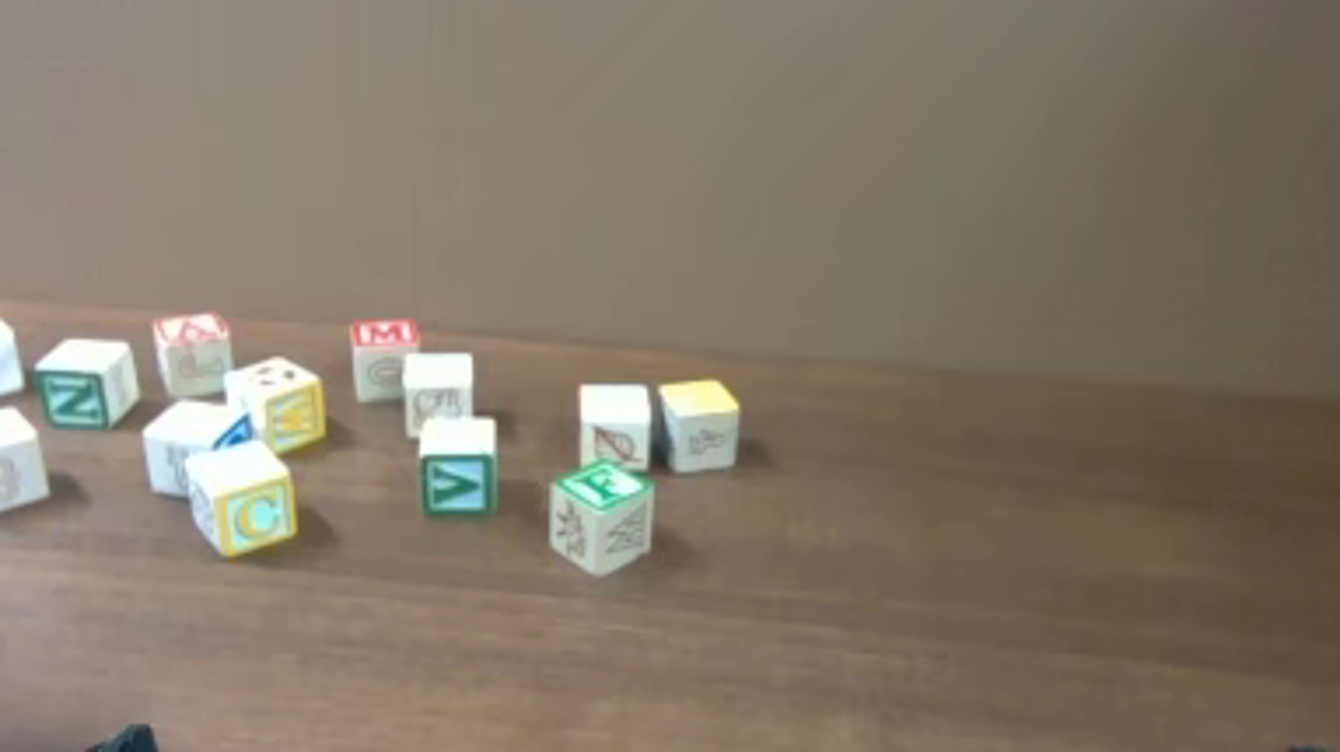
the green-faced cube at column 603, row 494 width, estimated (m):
0.040
